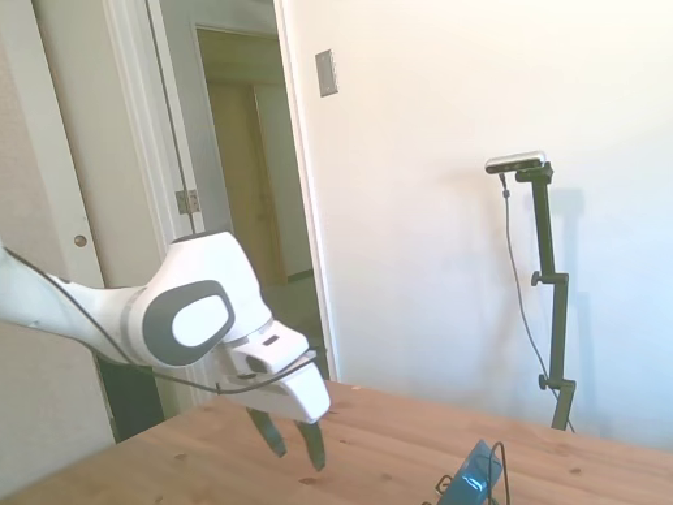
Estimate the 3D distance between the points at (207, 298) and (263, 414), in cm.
24.3
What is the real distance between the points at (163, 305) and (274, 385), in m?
0.18
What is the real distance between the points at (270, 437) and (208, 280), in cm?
28.1
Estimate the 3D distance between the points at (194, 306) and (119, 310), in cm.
9.3
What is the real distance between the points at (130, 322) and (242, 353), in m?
0.13
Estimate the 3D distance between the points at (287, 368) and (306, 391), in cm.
3.6
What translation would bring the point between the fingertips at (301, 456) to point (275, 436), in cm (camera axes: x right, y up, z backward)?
-4.0, 2.4, -1.7
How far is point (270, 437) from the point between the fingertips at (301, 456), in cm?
5.3
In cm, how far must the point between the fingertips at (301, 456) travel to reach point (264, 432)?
6.4
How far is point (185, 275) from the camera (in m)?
0.57
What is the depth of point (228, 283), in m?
0.60
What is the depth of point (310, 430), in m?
0.67
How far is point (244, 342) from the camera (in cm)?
62.4
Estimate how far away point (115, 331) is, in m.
0.57
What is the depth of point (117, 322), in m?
0.57
